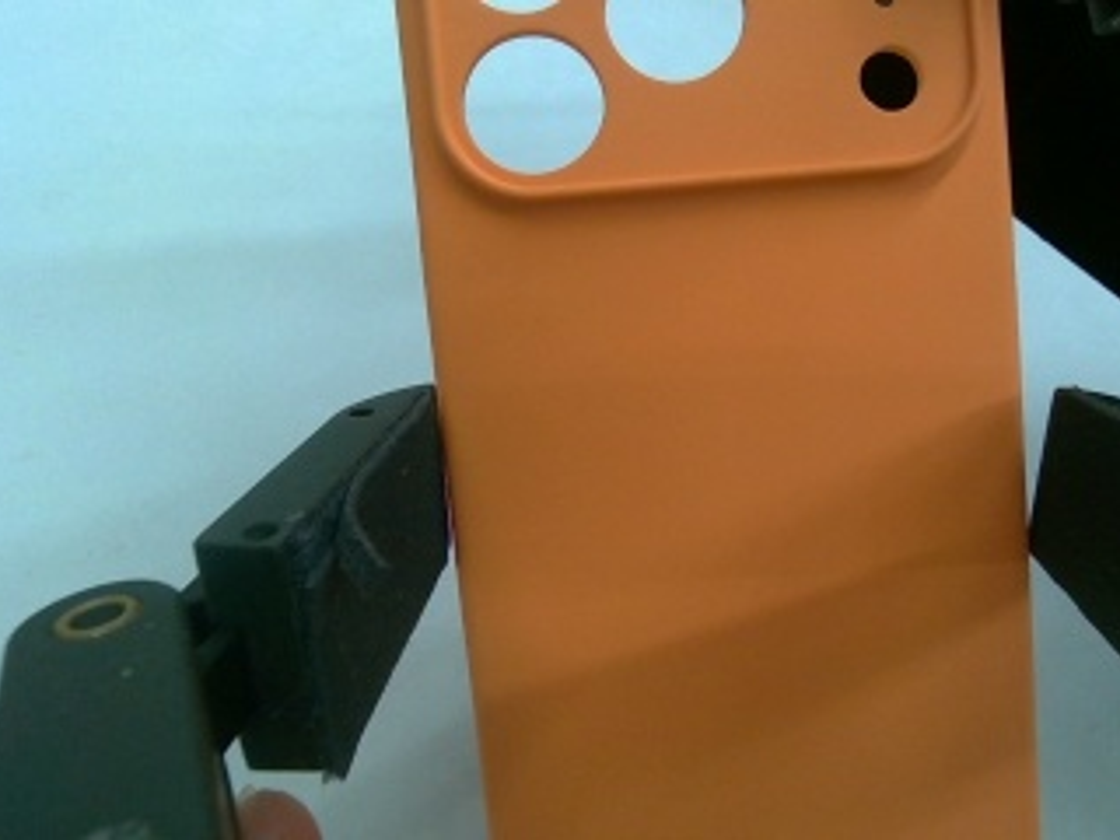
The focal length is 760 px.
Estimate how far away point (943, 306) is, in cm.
8.5
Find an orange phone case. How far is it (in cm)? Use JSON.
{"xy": [726, 302], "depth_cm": 8.5}
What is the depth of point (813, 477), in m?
0.084
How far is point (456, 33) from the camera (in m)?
0.085
